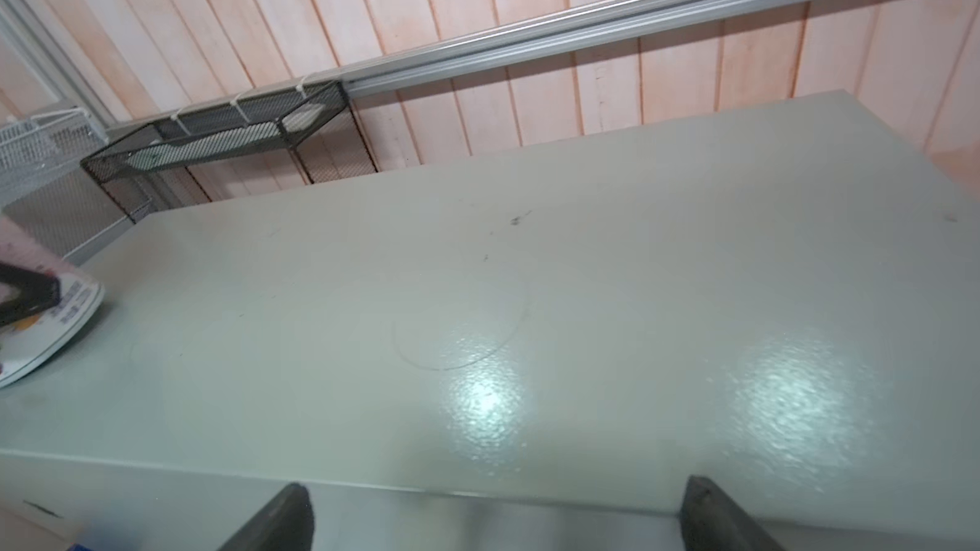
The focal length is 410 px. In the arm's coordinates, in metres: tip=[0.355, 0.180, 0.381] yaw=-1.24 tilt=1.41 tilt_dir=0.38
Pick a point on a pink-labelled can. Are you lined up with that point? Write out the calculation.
Pink-labelled can: pixel (55, 326)
Spot straight below the gripper: (505, 542)
Error right in the image ≈ -0.255 m
Error up in the image ≈ 0.128 m
Image right, in the arm's axes = (cos(yaw), sin(yaw)) = (cos(-1.24), sin(-1.24)) = (0.325, -0.946)
Image up, in the arm's axes = (-sin(yaw), cos(yaw)) = (0.946, 0.325)
Move = error right × image right + error up × image up = -0.255 × (0.325, -0.946) + 0.128 × (0.946, 0.325) = (0.038, 0.283) m
New position = tip + move = (0.355, 0.180) + (0.038, 0.283) = (0.393, 0.463) m
Distance to move = √(0.038² + 0.283²) = 0.286 m
Lined up (within 0.02 m)? 0.286 ≥ 0.02, so no
